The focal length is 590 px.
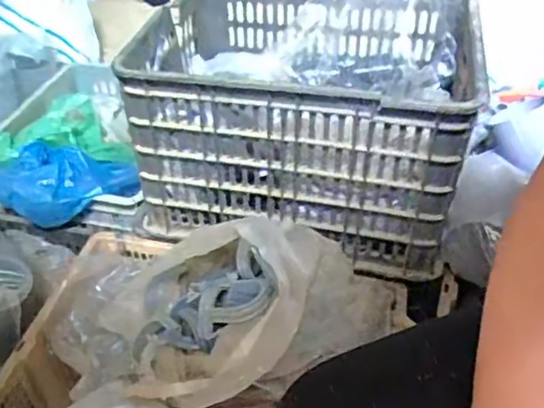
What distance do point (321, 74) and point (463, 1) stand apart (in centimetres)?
25.2

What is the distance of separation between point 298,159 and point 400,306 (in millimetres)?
236

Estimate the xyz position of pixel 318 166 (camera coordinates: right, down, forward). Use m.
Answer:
(0.058, -0.047, 0.753)

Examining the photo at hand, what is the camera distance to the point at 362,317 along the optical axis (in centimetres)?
72.3

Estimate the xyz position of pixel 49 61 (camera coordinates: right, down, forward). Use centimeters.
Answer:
(-58.4, -37.4, 151.7)

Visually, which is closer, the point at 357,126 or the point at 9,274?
the point at 357,126

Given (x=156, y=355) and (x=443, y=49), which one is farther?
(x=443, y=49)

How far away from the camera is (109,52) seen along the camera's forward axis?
1943 mm

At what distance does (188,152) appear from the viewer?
78.1 centimetres

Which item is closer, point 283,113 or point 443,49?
point 283,113

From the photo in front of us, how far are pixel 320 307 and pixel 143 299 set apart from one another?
0.814ft

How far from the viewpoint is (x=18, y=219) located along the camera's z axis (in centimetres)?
103.0

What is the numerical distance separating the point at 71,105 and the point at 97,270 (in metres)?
0.49

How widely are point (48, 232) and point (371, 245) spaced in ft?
1.87

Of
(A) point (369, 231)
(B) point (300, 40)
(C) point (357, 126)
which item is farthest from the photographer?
(B) point (300, 40)

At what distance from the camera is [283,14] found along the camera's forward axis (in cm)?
98.2

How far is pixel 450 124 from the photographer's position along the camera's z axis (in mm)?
674

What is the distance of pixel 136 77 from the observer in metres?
0.73

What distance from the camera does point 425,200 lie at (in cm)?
74.1

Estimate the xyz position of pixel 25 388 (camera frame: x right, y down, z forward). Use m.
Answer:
(-0.312, 0.234, 0.725)

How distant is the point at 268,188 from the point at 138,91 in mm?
210

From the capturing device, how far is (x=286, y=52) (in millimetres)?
915

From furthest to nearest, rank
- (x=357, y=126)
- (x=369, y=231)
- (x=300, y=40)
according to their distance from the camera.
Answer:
(x=300, y=40), (x=369, y=231), (x=357, y=126)
